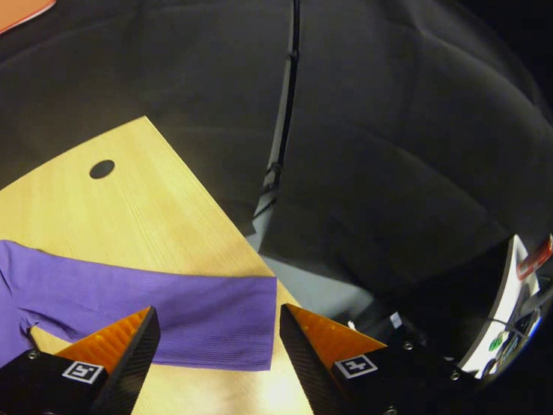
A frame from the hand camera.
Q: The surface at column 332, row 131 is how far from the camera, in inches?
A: around 24.1 in
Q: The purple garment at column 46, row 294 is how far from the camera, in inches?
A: around 7.3 in
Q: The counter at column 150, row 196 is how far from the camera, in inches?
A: around 13.1 in
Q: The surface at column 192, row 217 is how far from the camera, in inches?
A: around 12.6 in
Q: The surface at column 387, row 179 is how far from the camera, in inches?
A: around 24.4 in
